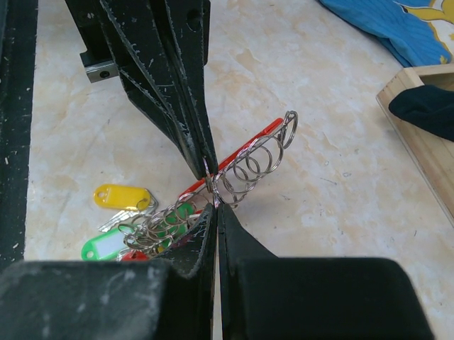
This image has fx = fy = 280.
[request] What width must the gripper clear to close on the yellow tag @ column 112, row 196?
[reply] 21mm
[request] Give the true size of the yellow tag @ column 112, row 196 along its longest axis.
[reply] 51mm
